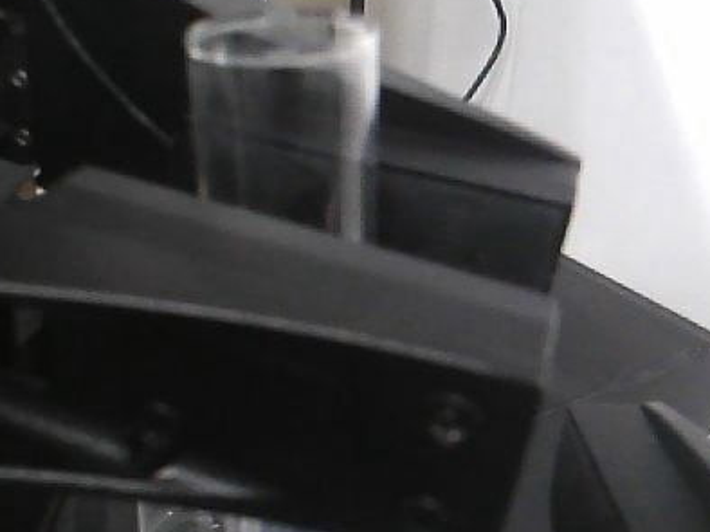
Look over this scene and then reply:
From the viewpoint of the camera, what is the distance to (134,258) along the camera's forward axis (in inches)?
2.82

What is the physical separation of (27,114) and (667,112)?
2.311 feet

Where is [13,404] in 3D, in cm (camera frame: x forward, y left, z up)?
(7.2, 2.8, -1.1)

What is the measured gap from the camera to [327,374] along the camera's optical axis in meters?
0.070

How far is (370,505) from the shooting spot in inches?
3.05

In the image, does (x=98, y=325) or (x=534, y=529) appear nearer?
(x=98, y=325)

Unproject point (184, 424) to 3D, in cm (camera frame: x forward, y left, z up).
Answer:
(7.4, 1.4, -1.3)

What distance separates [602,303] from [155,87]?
30.46 inches

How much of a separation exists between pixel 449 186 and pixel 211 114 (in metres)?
0.040

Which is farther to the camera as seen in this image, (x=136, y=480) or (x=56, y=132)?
(x=56, y=132)

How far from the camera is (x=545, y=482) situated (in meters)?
0.581

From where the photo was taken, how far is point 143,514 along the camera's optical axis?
46.9 cm

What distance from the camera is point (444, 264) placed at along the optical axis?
129mm

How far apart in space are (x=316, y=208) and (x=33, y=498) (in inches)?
1.72

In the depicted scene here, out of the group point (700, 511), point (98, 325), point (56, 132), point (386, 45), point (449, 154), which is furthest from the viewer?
point (386, 45)

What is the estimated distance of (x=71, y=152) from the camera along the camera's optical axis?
15.0 centimetres

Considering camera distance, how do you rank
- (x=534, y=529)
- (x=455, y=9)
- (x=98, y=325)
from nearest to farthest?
(x=98, y=325) < (x=534, y=529) < (x=455, y=9)

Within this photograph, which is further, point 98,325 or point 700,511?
point 700,511

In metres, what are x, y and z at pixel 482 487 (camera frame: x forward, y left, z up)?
(0.076, -0.011, -0.019)

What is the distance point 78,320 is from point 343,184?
1.63 inches

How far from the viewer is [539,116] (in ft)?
2.897

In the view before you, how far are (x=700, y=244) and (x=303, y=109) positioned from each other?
729 millimetres

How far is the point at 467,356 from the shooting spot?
68 millimetres
